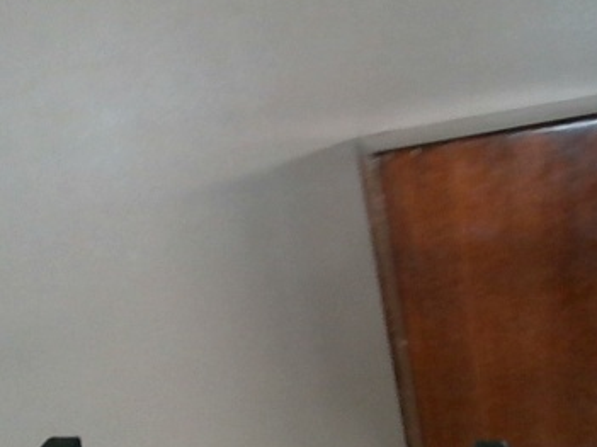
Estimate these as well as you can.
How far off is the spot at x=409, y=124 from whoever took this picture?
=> 573 mm
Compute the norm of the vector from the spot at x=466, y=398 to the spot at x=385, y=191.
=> 135 mm
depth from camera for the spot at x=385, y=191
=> 374 mm
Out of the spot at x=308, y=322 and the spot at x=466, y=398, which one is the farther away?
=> the spot at x=308, y=322
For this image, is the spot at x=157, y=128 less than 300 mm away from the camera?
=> no
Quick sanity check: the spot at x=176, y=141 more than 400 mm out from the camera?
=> yes
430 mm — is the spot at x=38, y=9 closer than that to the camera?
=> no
